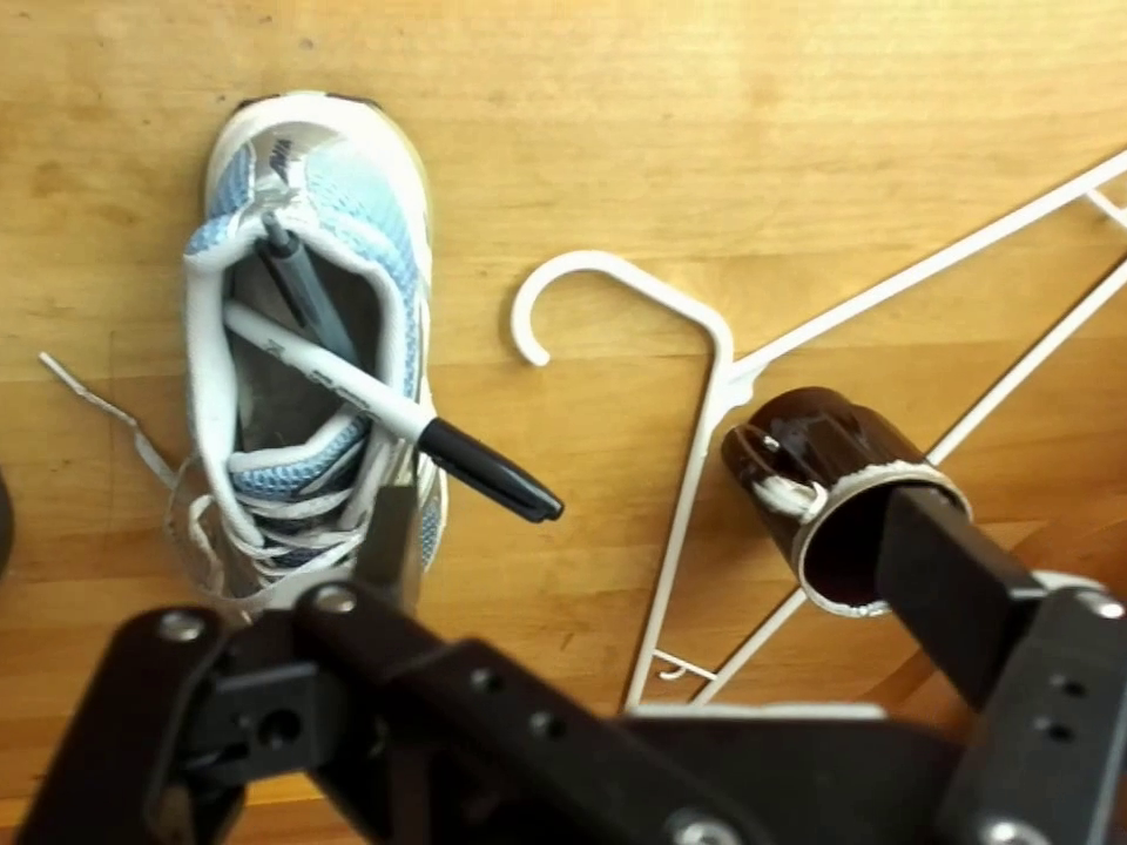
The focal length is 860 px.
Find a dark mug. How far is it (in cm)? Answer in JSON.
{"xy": [821, 459], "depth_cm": 35.5}
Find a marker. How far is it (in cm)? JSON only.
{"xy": [476, 465], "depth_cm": 26.9}
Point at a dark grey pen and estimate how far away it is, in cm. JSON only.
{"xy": [283, 254], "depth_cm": 24.6}
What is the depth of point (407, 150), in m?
0.327
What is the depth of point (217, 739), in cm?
10.6
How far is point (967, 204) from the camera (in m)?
0.371
